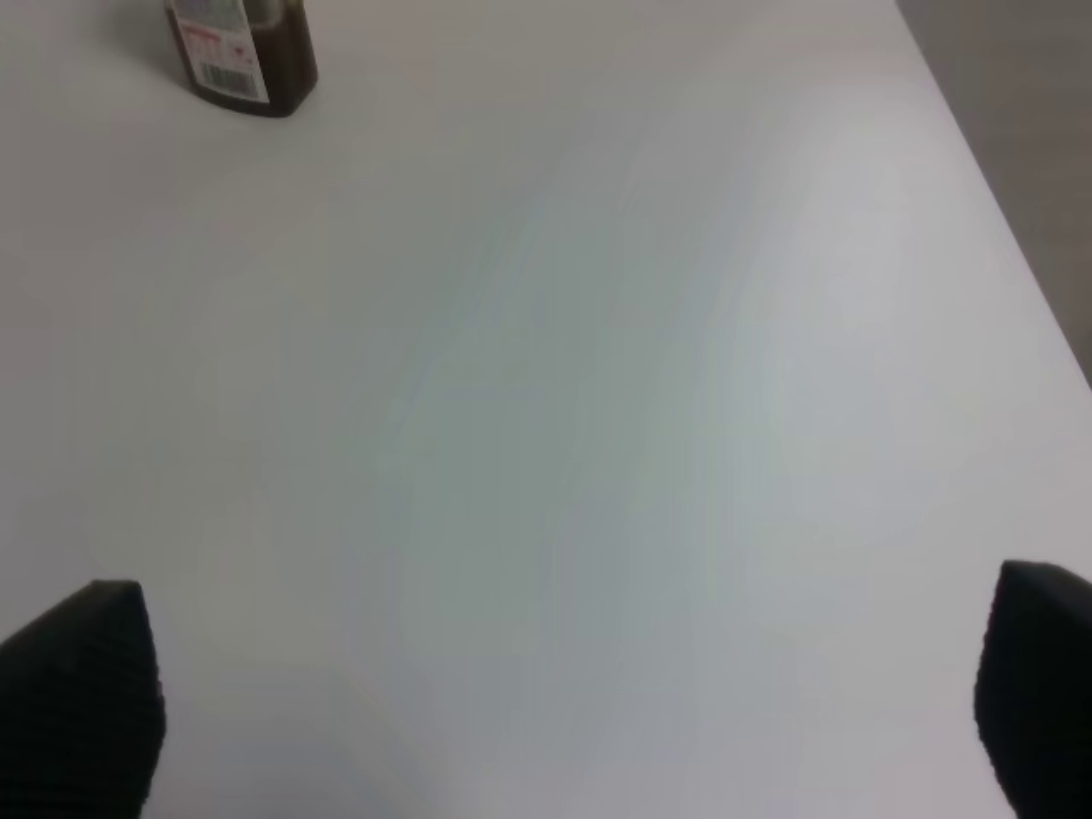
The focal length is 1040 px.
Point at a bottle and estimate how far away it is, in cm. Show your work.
Position in the image: (282, 60)
Endpoints: (181, 58), (314, 58)
Apparent size = 314 - 181 = 133 px
True size ~ 6.0 cm
Depth = focal length * true size / apparent size = 1040 * 6.0 / 133 = 46.9 cm
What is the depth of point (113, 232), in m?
0.438
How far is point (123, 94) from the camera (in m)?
0.495
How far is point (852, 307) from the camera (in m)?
0.432
